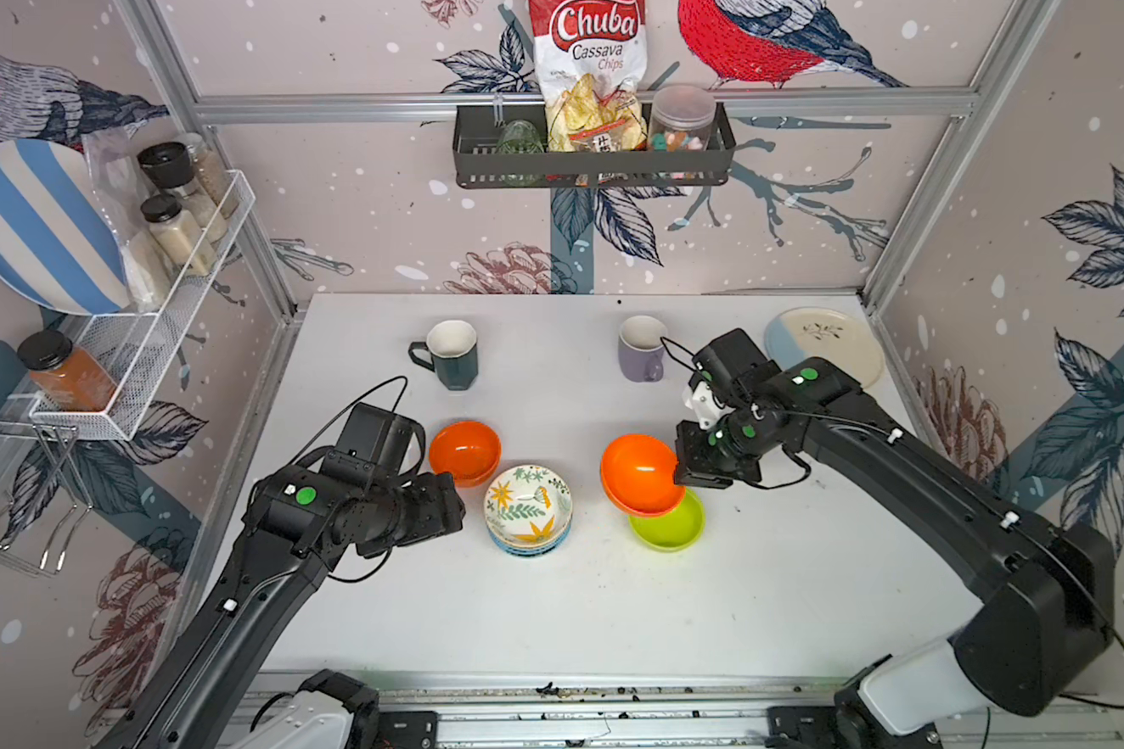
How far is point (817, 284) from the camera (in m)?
1.278
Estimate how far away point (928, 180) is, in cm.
105.2
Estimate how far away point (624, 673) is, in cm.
81.2
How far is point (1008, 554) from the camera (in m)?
0.436
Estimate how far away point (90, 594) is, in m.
0.775
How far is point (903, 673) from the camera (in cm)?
58.2
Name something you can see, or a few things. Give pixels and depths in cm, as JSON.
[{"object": "blue yellow patterned bowl", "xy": [547, 549], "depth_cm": 84.3}, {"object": "red Chuba chips bag", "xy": [589, 23], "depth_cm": 80.4}, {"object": "dark green mug", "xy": [451, 347], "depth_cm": 106.7}, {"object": "clear jar pink lid", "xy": [683, 116], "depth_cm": 82.9}, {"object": "plastic bag on shelf", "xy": [115, 155], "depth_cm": 72.3}, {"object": "orange spice jar", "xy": [64, 377], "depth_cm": 62.0}]
